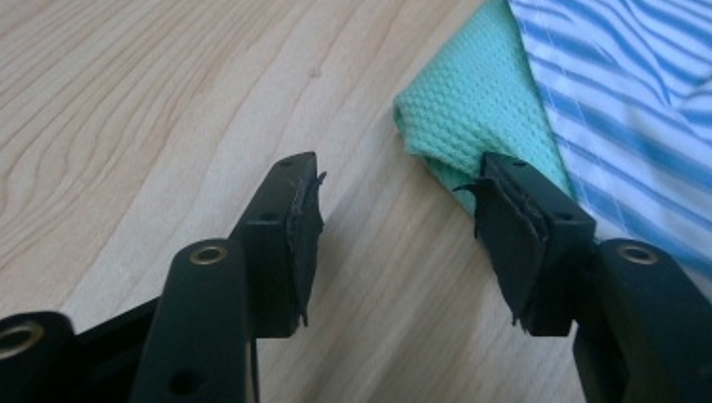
What distance is point (416, 187) from the camera at in inches? Number only.
=> 4.6
Please report the distance between the lens and point (169, 198). Report lengths in inches. Number only.
=> 4.6
Of point (458, 276) and point (297, 249), which is a longer way from the camera?
=> point (458, 276)
Of point (585, 362) and point (356, 244), which has the smaller depth?
=> point (585, 362)
How far away does point (54, 29) sit from the point where this was shot in inches? Number only.
=> 5.7
Taking depth into account, what's the distance between point (297, 249) and point (416, 187) in inches? Number only.
=> 2.0
Estimate the true distance between point (356, 244) and point (458, 276). Report lengths in inches. Number only.
=> 1.1
